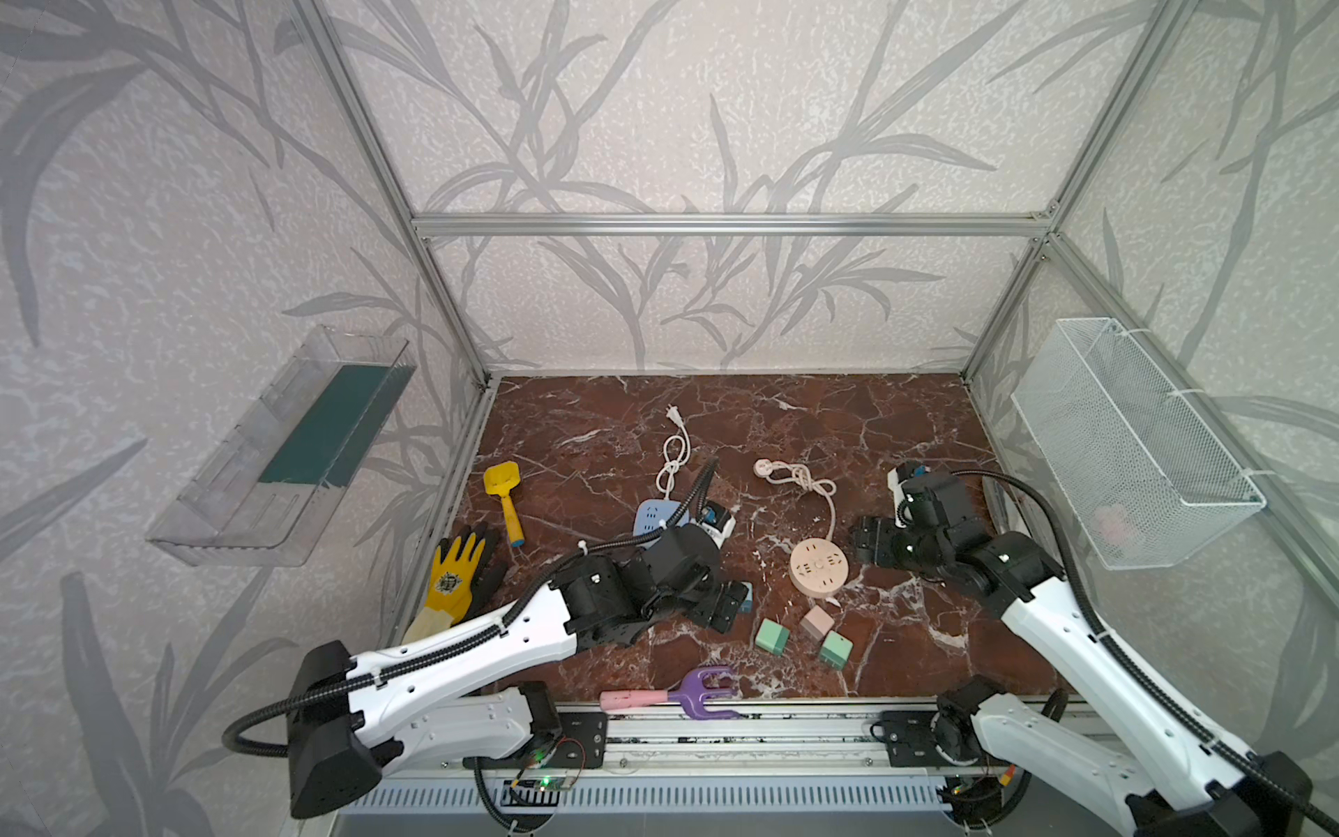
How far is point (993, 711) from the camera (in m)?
0.630
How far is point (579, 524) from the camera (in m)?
0.987
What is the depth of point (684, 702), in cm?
77.7
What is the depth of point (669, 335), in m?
1.202
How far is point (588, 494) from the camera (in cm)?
103.2
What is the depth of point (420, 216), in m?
0.956
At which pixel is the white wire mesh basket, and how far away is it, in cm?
(1123, 492), 80.0 cm
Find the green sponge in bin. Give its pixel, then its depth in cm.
(335, 433), 65.4 cm
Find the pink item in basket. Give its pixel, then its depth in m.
(1109, 519), 0.761 m
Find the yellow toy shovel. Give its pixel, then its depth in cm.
(500, 479), 102.8 cm
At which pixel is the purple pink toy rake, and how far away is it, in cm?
(692, 693), 78.2 cm
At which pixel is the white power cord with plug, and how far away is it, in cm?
(676, 448), 109.5 cm
